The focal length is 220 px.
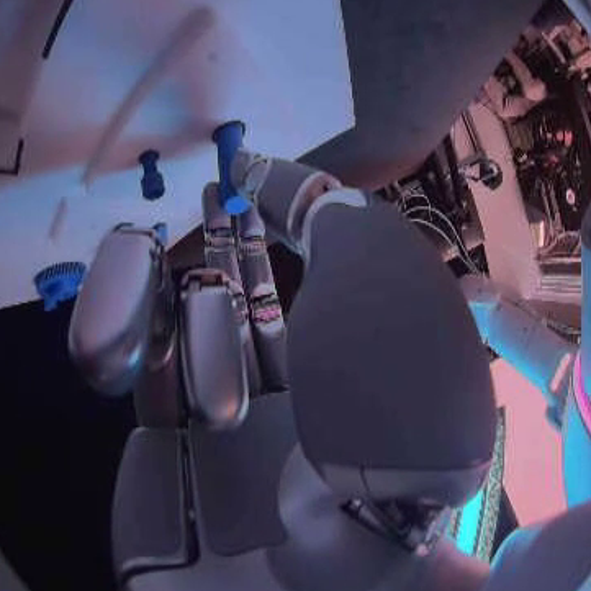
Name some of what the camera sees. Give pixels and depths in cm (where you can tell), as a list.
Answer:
- slim blue peg (226, 164)
- shorter blue peg (151, 174): 10.0 cm

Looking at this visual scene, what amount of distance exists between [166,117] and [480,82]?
33.1 centimetres

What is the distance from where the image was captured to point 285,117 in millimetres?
138

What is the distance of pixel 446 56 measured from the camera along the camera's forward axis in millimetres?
116

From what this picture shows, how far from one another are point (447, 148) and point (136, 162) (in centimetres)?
68.3

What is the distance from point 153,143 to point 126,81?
39 millimetres

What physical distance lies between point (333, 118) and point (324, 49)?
0.250 feet

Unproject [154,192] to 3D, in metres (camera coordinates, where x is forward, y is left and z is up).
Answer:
(0.103, 0.080, 0.044)

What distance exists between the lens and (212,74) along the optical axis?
7.8 centimetres

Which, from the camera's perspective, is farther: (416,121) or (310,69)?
(416,121)

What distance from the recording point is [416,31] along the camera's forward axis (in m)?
0.091

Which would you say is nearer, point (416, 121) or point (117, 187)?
point (117, 187)

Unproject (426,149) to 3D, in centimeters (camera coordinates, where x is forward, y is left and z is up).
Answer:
(37.1, -27.7, 23.9)

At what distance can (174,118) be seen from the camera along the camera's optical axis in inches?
3.50

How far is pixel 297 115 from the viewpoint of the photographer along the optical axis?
141 millimetres

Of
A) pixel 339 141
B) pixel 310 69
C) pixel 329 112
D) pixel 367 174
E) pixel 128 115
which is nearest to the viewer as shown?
pixel 128 115

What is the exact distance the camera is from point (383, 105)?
0.174 meters

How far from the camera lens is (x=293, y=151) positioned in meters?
0.192
